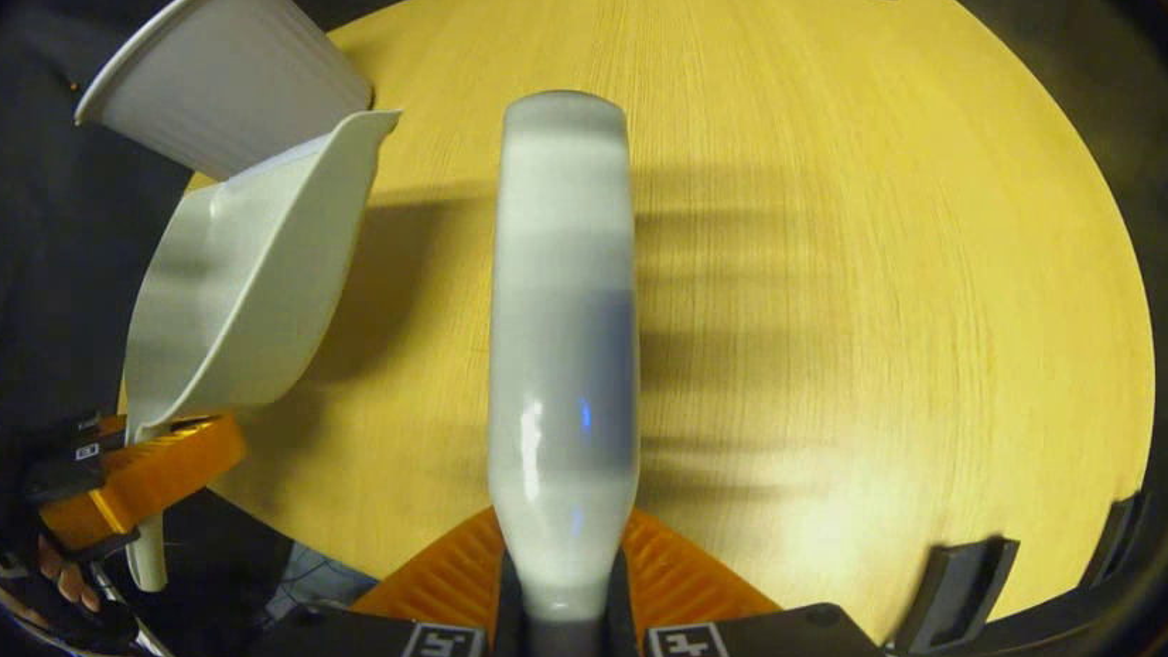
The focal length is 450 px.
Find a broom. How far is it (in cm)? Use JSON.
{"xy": [563, 324], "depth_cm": 10.1}
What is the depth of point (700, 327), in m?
0.217
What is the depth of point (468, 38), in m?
0.359
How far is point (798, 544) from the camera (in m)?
0.171
